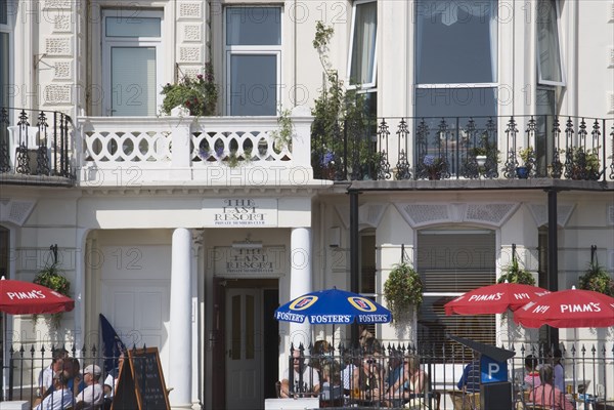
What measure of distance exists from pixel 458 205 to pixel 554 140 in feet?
6.36

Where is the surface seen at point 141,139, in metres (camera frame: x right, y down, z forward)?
(-2.77, -1.09, 22.75)

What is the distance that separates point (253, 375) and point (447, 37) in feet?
23.9

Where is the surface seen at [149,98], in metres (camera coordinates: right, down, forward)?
(-2.82, -1.90, 24.34)

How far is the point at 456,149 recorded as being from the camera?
894 inches

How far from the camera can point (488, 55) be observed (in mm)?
23219

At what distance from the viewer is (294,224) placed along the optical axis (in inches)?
881

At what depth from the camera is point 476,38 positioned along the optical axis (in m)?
23.2

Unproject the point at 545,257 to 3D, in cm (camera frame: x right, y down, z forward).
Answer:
(412, 91, 2341)

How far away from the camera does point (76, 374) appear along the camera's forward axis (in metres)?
19.1

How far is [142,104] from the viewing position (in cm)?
2434

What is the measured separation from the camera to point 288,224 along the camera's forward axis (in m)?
22.4

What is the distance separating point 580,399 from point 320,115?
657 centimetres

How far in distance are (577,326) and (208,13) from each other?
900 cm

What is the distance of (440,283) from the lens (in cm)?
2322

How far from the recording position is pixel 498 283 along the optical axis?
884 inches

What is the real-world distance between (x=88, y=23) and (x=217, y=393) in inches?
275

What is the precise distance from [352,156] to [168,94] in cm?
337
